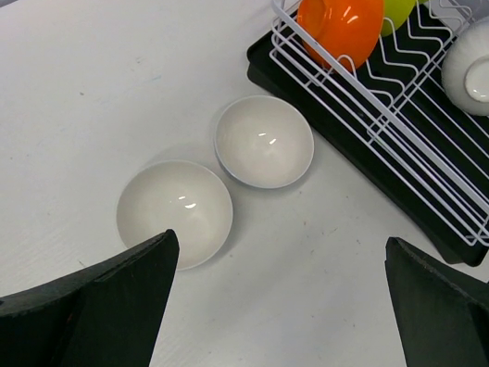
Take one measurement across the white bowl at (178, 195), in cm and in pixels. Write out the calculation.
Actual span: about 11.6 cm
Edges: (125, 189), (228, 234)
Span in pixels = sqrt((228 - 125)^2 + (234 - 189)^2) = 112 px
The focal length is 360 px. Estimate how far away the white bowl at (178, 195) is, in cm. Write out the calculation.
Distance from the camera = focal length * actual span / span in pixels = 360 * 11.6 / 112 = 37.3 cm
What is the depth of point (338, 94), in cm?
46.9
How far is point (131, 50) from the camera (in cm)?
47.0
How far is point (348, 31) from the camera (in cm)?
39.3
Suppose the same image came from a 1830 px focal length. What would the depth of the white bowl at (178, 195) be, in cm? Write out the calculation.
Distance from the camera = focal length * actual span / span in pixels = 1830 * 11.6 / 112 = 189.5 cm
